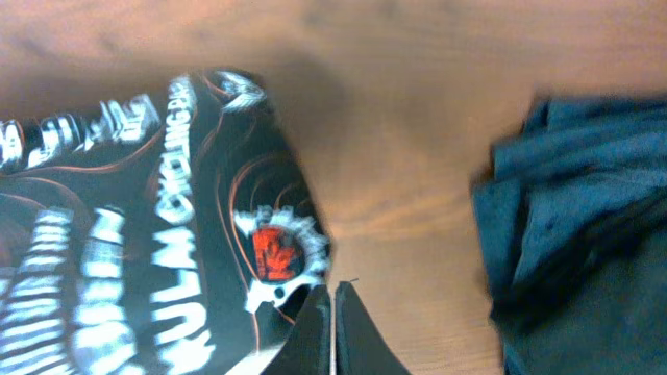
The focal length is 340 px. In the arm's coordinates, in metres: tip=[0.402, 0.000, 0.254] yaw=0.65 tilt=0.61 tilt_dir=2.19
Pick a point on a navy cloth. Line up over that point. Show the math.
Navy cloth: pixel (584, 229)
Where the gripper would land: (326, 264)
Offset right in the picture ≈ 0.242 m
Offset up in the picture ≈ 0.036 m
Picture right, in the arm's axes = (cos(yaw), sin(yaw)) = (cos(0.65), sin(0.65)) = (0.796, 0.605)
Picture up, in the arm's axes = (-sin(yaw), cos(yaw)) = (-0.605, 0.796)
Move = offset right * picture right + offset up * picture up = 0.242 * (0.796, 0.605) + 0.036 * (-0.605, 0.796) = (0.171, 0.175) m
Target = tip + move = (0.402, 0.000) + (0.171, 0.175) = (0.573, 0.175) m
Length of the move = sqrt(0.171^2 + 0.175^2) = 0.245 m
Already lined up (within 0.02 m)? 0.245 >= 0.02, so no
